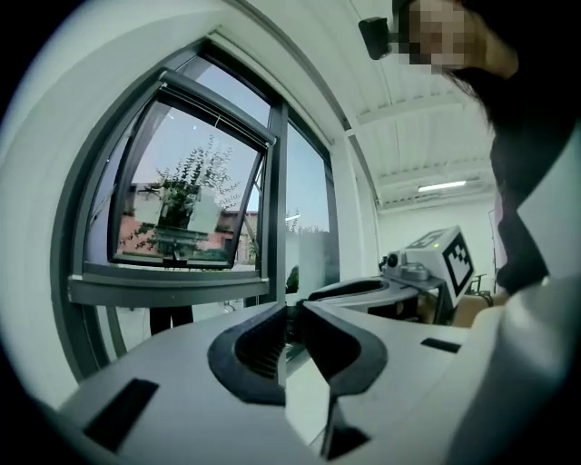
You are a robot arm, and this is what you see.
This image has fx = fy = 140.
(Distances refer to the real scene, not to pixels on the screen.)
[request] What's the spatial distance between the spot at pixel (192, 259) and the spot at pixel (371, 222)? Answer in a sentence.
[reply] The distance of the spot at pixel (192, 259) from the spot at pixel (371, 222) is about 2254mm.
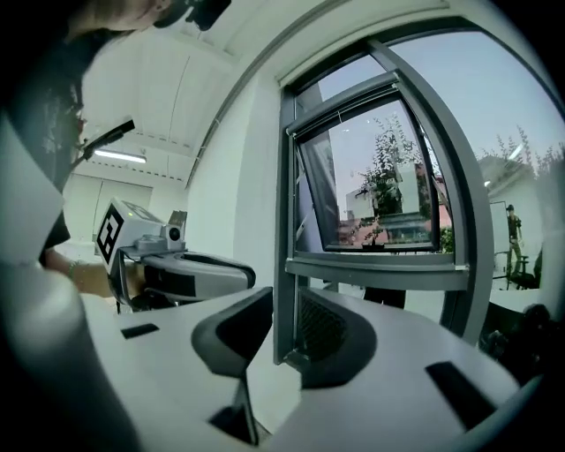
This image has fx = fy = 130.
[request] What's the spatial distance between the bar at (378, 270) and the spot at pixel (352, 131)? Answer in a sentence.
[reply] The distance of the bar at (378, 270) from the spot at pixel (352, 131) is about 605mm.
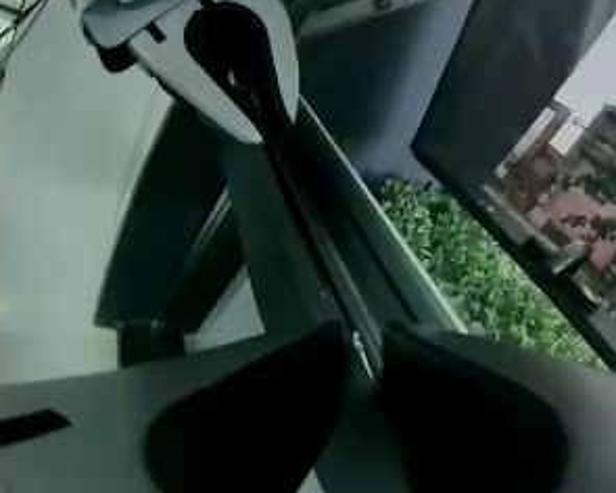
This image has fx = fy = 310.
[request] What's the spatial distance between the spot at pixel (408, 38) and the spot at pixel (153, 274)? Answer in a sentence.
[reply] The distance of the spot at pixel (408, 38) from the spot at pixel (153, 274) is about 665mm.
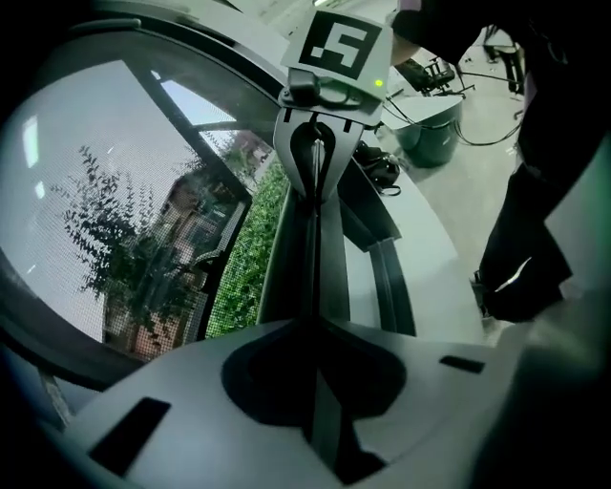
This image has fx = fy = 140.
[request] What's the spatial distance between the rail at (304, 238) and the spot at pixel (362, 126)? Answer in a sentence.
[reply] The distance of the rail at (304, 238) from the spot at pixel (362, 126) is about 130mm.
